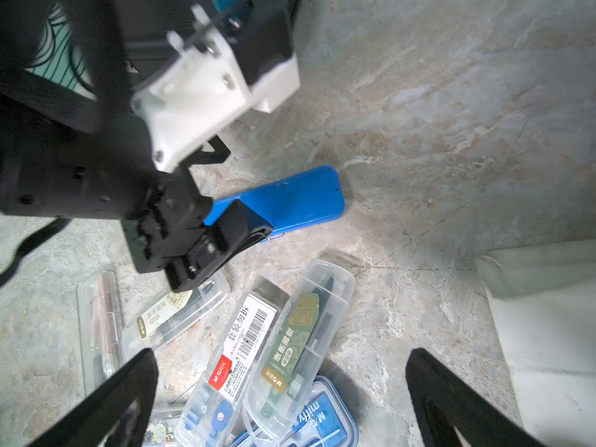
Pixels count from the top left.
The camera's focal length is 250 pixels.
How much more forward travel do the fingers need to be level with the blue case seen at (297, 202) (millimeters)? 165 millimeters
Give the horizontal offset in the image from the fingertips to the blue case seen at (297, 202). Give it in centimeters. 1.9 centimeters right
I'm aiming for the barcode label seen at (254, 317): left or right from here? Left
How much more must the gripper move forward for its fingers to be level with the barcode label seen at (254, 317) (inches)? 4.0 inches
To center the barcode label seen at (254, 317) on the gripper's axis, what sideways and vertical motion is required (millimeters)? 20 millimeters left, 85 millimeters down
